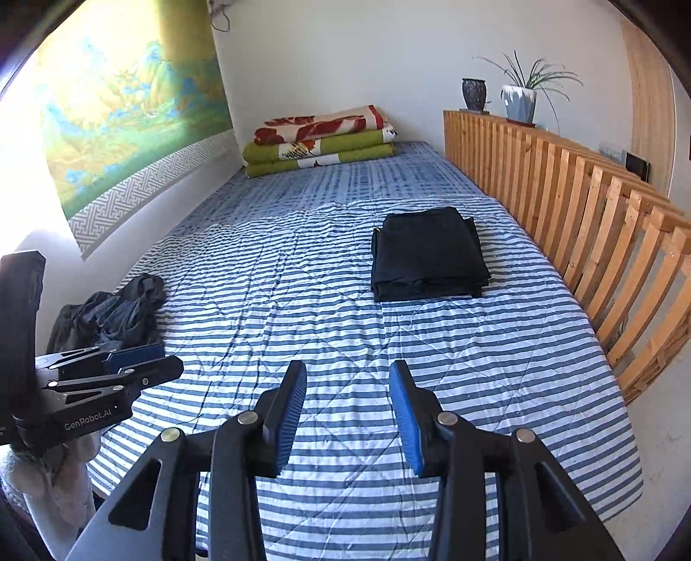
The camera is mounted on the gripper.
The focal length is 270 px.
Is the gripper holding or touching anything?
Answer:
No, there is nothing between the fingers of the gripper at the bottom of the photo.
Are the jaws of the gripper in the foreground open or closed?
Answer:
They are open, with a clear gap between them.
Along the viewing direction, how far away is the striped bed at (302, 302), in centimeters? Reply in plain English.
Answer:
The camera is 52.3 cm from the striped bed at (302, 302).
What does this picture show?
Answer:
A robot gripper's view of a bed with a blue-and-white striped cover, dark and colorful cloth items lying on it, and a slatted wooden railing along its right side.
